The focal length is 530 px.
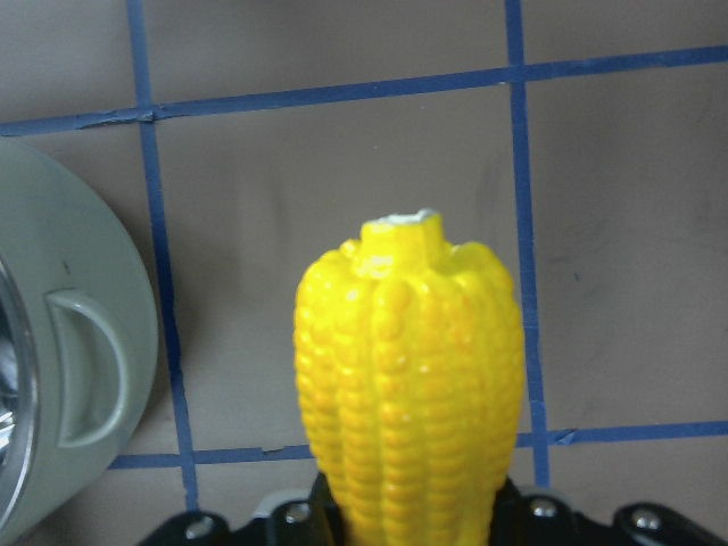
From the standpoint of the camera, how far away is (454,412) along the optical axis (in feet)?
0.33

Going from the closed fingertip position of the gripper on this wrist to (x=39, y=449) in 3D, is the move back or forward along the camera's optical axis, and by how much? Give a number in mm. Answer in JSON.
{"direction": "forward", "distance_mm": 76}

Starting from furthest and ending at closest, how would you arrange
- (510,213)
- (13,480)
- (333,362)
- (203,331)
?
1. (203,331)
2. (510,213)
3. (13,480)
4. (333,362)

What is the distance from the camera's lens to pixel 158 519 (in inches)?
14.84

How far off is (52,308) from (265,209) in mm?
144

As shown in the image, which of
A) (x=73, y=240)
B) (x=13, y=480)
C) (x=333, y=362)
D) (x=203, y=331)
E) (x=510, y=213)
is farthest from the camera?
(x=203, y=331)

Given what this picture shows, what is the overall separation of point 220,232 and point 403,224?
0.27m

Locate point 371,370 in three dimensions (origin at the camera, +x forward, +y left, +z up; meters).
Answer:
(0.098, -0.001, -0.018)

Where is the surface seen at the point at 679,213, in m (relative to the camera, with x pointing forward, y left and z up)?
(0.329, -0.196, 0.039)

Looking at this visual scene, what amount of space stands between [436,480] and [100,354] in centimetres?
21.1

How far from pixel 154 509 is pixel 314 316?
0.35m

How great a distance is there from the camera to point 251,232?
0.35 metres

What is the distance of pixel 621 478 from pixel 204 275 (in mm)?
309

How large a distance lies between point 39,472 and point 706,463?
1.282 feet

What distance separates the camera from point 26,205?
0.843ft

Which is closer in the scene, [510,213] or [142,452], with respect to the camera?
[510,213]

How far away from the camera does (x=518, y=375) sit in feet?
0.36

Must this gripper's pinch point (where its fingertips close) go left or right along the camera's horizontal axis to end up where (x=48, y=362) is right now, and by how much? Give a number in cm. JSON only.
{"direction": "left", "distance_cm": 15.3}

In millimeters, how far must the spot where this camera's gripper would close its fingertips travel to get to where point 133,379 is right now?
142

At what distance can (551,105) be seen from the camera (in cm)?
32.6

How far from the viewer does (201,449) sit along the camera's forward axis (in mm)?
368

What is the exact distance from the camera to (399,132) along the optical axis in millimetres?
334

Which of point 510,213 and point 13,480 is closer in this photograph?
point 13,480

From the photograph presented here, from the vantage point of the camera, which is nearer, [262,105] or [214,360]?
[262,105]

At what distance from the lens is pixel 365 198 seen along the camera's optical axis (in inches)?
13.41

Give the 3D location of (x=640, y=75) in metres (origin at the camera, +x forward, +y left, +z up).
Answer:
(0.321, -0.168, 0.122)

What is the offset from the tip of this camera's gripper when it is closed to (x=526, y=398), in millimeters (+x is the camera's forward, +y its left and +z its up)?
(188, -94, -24)
